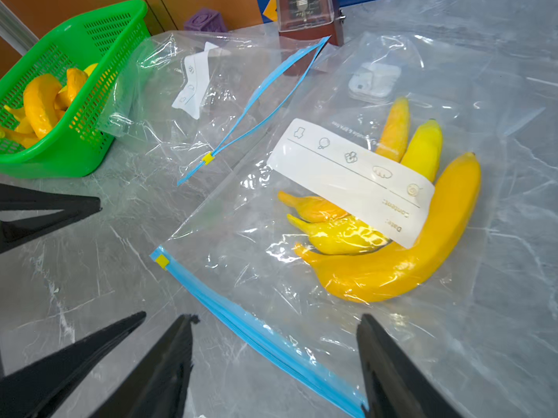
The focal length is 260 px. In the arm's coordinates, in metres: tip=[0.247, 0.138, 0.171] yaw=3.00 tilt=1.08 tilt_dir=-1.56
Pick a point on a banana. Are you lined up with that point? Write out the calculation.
Banana: pixel (370, 277)
Going straight down, the gripper lands at: (330, 353)
Gap right in the picture ≈ 0.041 m
Gap up in the picture ≈ 0.049 m
Picture right, in the arm's axes = (cos(yaw), sin(yaw)) = (cos(3.00), sin(3.00)) = (-0.990, 0.141)
Picture up, in the arm's axes = (-sin(yaw), cos(yaw)) = (-0.141, -0.990)
Move = gap right × picture right + gap up × picture up = 0.041 × (-0.990, 0.141) + 0.049 × (-0.141, -0.990) = (-0.047, -0.043) m
New position = tip + move = (0.247, 0.138) + (-0.047, -0.043) = (0.200, 0.095) m
Distance to move = √((-0.047)² + (-0.043)²) = 0.064 m
Lined up (within 0.02 m)? 0.064 ≥ 0.02, so no
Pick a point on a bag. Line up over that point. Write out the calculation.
Bag: pixel (201, 87)
Going straight down, the gripper lands at: (330, 353)
Gap right in the picture ≈ -0.157 m
Gap up in the picture ≈ 0.326 m
Picture right, in the arm's axes = (cos(yaw), sin(yaw)) = (cos(3.00), sin(3.00)) = (-0.990, 0.141)
Picture up, in the arm's axes = (-sin(yaw), cos(yaw)) = (-0.141, -0.990)
Move = gap right × picture right + gap up × picture up = -0.157 × (-0.990, 0.141) + 0.326 × (-0.141, -0.990) = (0.109, -0.345) m
New position = tip + move = (0.247, 0.138) + (0.109, -0.345) = (0.356, -0.207) m
Distance to move = √(0.109² + (-0.345)²) = 0.362 m
Lined up before the move (within 0.02 m)? 0.362 ≥ 0.02, so no
